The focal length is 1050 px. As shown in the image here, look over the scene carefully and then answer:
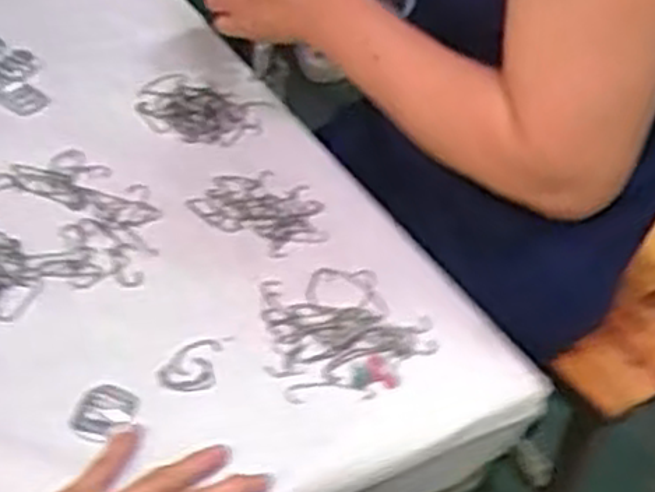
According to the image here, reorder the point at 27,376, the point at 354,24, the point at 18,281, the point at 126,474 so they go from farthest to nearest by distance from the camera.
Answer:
the point at 354,24, the point at 18,281, the point at 27,376, the point at 126,474

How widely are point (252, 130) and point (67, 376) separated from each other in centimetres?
27.7

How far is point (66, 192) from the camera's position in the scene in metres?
0.738

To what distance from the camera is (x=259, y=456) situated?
23.66 inches

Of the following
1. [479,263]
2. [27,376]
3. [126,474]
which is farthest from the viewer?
[479,263]

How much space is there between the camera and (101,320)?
658 millimetres

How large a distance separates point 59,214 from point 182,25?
252 millimetres

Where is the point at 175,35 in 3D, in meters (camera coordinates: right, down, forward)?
(-0.131, -0.181, 0.895)

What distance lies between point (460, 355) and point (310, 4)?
0.907 feet

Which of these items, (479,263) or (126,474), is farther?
(479,263)

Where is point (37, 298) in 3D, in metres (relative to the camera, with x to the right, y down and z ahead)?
(-0.187, 0.034, 0.665)

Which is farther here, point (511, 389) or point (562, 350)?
point (562, 350)

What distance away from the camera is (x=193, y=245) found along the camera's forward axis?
2.374ft

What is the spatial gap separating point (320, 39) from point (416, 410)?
288mm

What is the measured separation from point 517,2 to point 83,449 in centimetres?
39.2

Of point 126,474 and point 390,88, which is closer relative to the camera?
point 126,474

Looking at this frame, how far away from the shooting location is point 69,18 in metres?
0.907

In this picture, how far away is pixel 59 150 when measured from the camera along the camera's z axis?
0.753 metres

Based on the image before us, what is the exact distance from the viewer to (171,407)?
61.1 cm

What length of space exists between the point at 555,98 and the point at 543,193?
0.067 m

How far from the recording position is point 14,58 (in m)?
0.837

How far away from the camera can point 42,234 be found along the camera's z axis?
27.54 inches

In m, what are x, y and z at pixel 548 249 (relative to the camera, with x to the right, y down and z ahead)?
(0.165, 0.003, 0.791)
